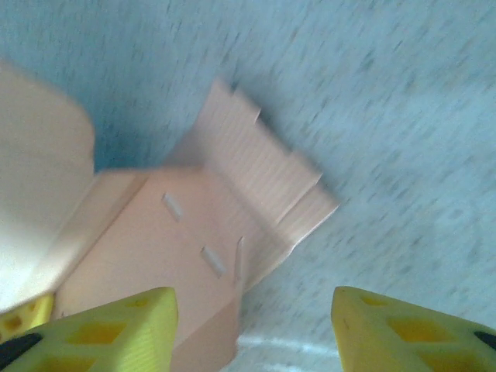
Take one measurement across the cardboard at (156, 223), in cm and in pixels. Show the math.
True size ≈ 16.5 cm
Endpoints: (20, 214), (307, 234)
Size in the image = √((307 - 20)² + (234 - 214)²) = 288 px
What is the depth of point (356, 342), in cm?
7.4
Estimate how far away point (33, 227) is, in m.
0.185
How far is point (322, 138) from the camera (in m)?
0.161
